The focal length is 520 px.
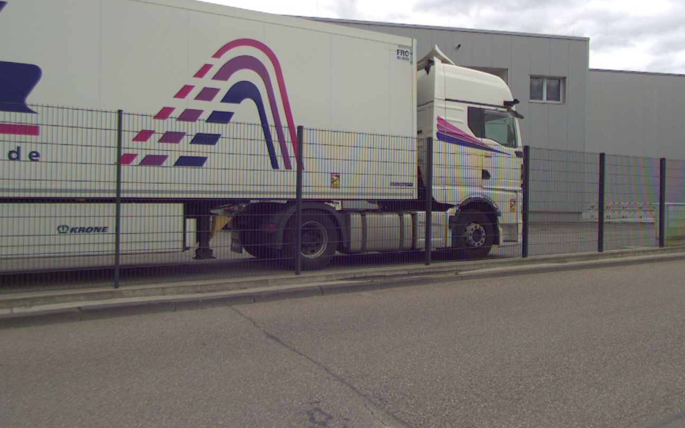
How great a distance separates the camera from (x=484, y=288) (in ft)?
25.4

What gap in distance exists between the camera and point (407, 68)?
31.2 feet

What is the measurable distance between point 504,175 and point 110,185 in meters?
7.55

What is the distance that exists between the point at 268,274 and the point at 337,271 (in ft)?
3.60

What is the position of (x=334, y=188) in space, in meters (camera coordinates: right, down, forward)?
(-0.14, -0.42, 8.80)

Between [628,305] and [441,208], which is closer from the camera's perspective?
[628,305]

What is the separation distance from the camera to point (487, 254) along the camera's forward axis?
10751 millimetres

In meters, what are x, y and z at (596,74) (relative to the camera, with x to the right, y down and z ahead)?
(17.14, -9.11, 35.55)

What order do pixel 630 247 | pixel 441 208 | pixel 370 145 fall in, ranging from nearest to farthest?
1. pixel 370 145
2. pixel 441 208
3. pixel 630 247

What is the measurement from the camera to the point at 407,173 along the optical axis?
9447 millimetres

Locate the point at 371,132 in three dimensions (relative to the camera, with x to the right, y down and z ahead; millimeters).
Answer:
(505, -1387, 9139)

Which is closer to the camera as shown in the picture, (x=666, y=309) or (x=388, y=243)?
(x=666, y=309)

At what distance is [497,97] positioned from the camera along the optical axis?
35.3 feet

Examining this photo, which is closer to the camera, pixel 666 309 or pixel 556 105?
pixel 666 309

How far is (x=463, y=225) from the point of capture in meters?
10.3

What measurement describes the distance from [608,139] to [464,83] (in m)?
29.9

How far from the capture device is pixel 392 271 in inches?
334

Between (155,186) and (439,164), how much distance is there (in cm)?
531

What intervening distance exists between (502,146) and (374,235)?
3.57 meters

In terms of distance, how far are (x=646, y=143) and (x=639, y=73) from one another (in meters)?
4.60

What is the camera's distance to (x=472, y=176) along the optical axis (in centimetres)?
1038

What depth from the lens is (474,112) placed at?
10.8 meters

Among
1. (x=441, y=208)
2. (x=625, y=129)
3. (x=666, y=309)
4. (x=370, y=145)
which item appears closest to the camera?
(x=666, y=309)
